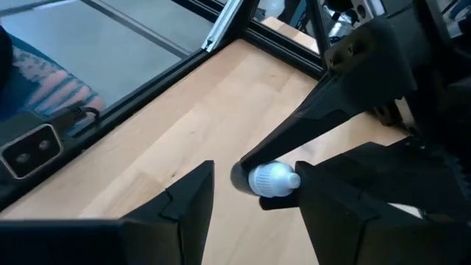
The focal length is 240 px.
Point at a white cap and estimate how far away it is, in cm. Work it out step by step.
Position in the image: (274, 179)
Endpoints: (274, 161), (274, 196)
Span in the image = 196 - 161 = 35 px
Real span ≈ 1.6 cm
Distance = focal length * real span / span in the image = 240 * 1.6 / 35 = 11.0 cm
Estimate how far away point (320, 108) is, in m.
0.100
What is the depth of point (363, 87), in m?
0.093
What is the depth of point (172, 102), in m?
0.336
